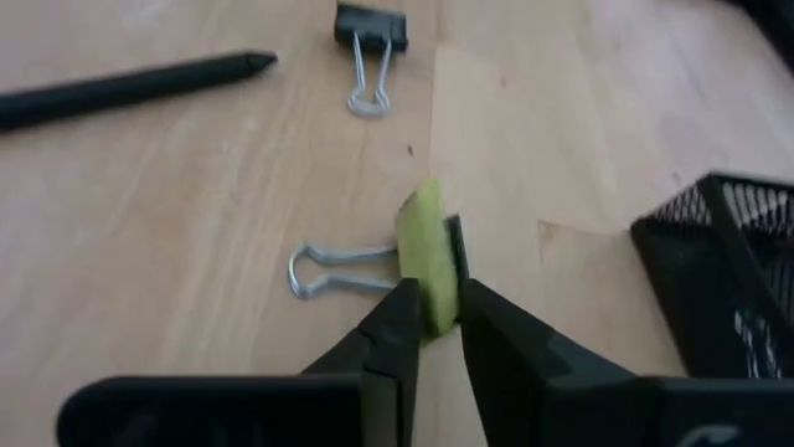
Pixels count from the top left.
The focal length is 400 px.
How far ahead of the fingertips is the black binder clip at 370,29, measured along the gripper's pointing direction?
10.0 centimetres

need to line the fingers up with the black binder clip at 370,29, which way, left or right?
left

